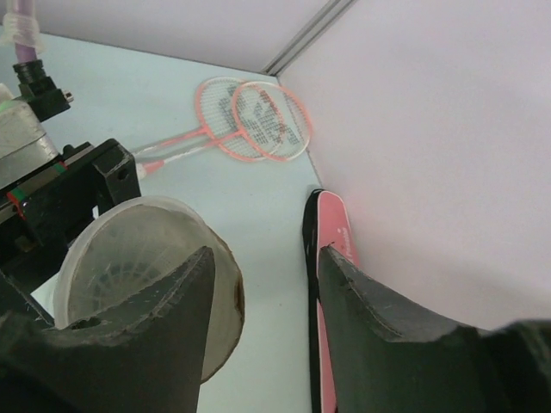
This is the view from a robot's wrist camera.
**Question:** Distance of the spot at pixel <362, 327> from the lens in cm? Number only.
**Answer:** 7.6

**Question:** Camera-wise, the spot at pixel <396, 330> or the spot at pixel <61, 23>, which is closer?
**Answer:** spot at pixel <396, 330>

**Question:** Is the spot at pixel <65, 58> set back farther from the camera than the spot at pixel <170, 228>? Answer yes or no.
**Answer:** Yes

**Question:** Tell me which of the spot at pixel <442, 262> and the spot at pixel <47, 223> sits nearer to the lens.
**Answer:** spot at pixel <47, 223>

